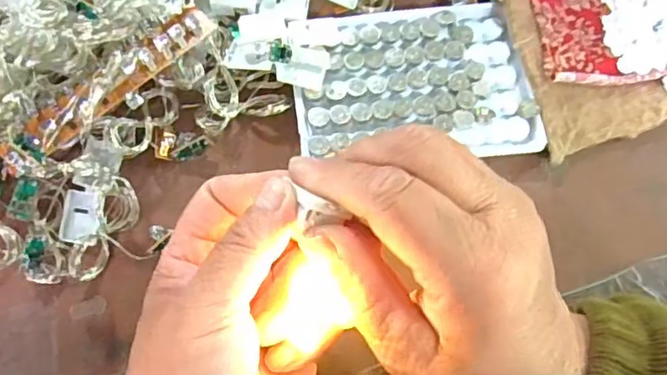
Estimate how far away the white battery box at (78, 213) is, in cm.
30.1
